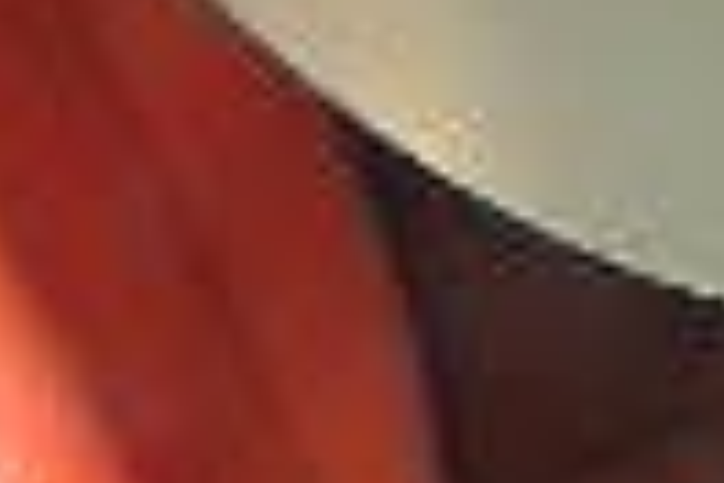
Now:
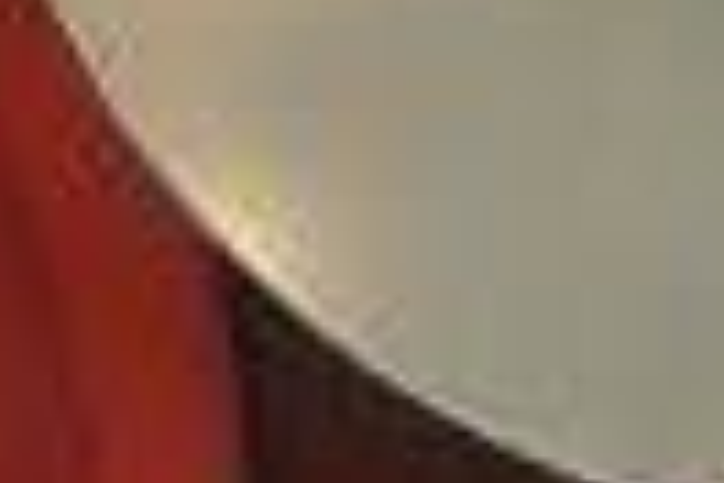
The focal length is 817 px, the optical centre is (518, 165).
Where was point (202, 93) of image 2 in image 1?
out of view
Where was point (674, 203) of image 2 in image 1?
out of view
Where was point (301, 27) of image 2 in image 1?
out of view
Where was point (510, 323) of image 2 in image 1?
[691, 157]
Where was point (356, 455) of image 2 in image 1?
[535, 362]
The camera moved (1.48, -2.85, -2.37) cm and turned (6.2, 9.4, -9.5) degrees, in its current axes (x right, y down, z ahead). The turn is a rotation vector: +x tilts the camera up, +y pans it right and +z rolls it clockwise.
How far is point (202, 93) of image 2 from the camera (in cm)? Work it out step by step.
In image 1: out of view, so can't triangulate
Estimated depth ≈ 32.7 cm
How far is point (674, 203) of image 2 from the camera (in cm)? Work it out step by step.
In image 1: out of view, so can't triangulate
Estimated depth ≈ 31.1 cm
